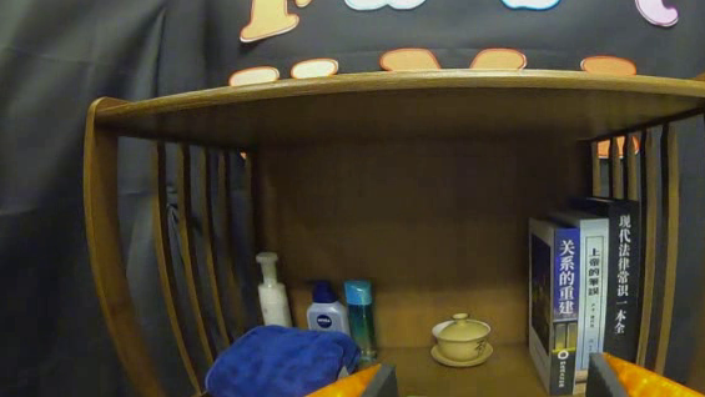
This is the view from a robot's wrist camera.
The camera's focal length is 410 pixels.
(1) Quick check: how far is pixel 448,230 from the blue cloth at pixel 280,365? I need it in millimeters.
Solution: 363 millimetres
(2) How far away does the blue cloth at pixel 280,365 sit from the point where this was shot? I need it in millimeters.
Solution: 503 millimetres
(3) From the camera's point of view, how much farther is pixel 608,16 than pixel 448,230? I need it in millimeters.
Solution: 453 millimetres
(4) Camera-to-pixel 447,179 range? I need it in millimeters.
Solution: 662 millimetres
